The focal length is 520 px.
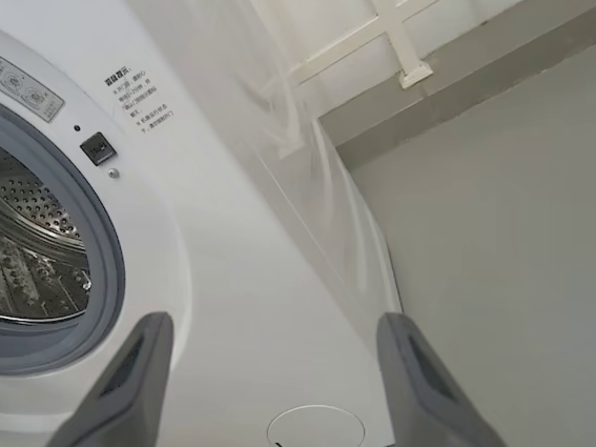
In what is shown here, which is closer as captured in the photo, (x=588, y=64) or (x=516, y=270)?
(x=516, y=270)

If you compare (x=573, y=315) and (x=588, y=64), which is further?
(x=588, y=64)

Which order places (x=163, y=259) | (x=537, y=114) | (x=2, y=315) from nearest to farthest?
(x=163, y=259), (x=2, y=315), (x=537, y=114)

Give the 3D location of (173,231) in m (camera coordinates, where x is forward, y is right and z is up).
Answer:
(0.433, -0.106, -0.008)

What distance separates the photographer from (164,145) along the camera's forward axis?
0.38 m

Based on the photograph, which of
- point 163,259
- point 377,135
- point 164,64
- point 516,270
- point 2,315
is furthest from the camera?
point 377,135

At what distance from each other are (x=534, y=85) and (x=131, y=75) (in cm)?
90.1

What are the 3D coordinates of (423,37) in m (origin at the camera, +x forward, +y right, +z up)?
(1.198, 0.273, 0.411)

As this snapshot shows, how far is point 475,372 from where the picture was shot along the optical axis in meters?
0.61

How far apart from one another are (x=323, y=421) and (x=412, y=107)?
73.0cm

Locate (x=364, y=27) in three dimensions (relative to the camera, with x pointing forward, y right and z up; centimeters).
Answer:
(111.4, 13.3, 40.5)

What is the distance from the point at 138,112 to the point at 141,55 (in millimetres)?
40

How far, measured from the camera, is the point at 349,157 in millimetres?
1126

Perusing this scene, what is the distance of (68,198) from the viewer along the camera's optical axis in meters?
0.41

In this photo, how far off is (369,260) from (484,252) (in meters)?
0.21

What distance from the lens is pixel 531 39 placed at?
1034 mm

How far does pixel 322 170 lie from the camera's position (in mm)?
623

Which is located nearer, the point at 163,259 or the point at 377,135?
the point at 163,259

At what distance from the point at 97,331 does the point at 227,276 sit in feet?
0.54

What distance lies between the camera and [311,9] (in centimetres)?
111.6

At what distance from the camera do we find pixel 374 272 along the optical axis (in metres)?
0.64

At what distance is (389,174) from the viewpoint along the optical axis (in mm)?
1070

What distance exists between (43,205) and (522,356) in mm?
671
